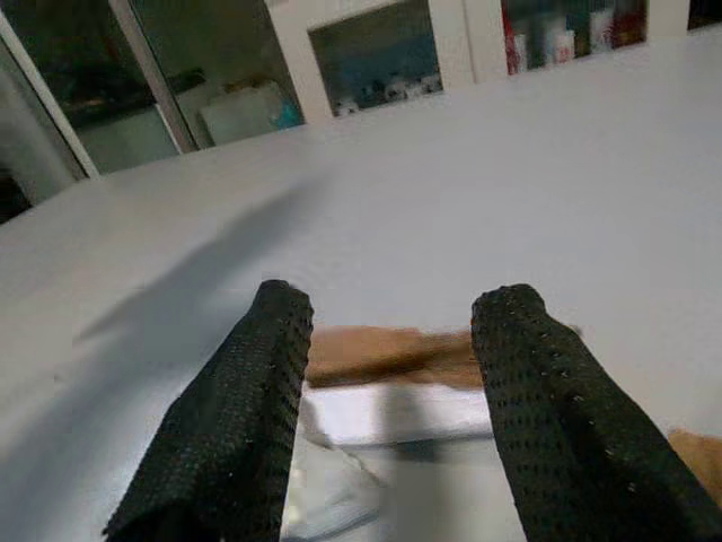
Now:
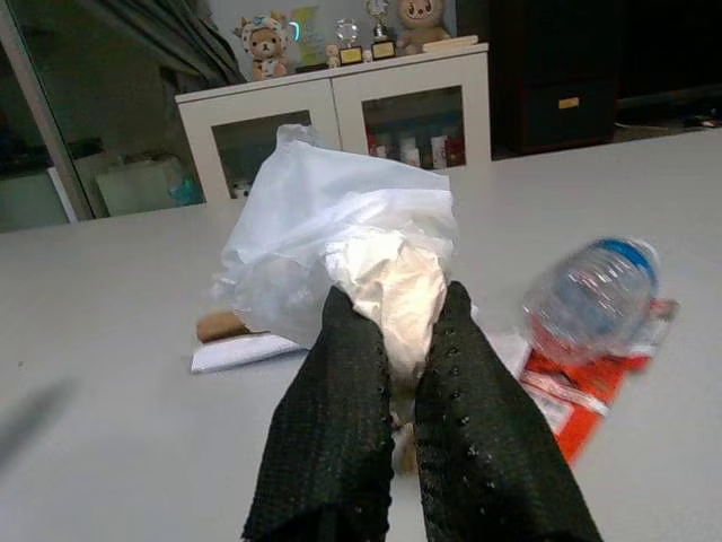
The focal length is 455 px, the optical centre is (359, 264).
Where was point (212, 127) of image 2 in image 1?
[309, 31]
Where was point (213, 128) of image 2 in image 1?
[310, 33]
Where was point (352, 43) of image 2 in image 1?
out of view
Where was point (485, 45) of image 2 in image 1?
out of view
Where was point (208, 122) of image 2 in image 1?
[303, 27]
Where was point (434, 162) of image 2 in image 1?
[593, 48]
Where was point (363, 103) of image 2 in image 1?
out of view
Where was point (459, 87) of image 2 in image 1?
out of view
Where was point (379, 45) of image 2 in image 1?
out of view
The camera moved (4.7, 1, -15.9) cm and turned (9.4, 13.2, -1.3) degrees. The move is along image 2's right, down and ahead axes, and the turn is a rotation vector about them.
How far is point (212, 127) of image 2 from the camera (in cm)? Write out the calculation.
In image 1: (309, 31)
Lens distortion: small
Without the rotation = (309, 31) rotated by (-9.4, -13.2, 1.3) degrees = (210, 108)
Shift in y = 108 - 127 = -19 px
Pixels from centre = 108 - 264 = -156 px
Depth = (focal length * move down - pixels from centre * move ahead) / shift = (455 * 1 - (-156) * (-15.9)) / (-19) = (455 - 2480.4) / (-19) = -2025.4 / (-19) = 106.6 cm
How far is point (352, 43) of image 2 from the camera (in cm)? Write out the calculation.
In image 1: out of view, so can't triangulate
Estimated depth ≈ 121.9 cm
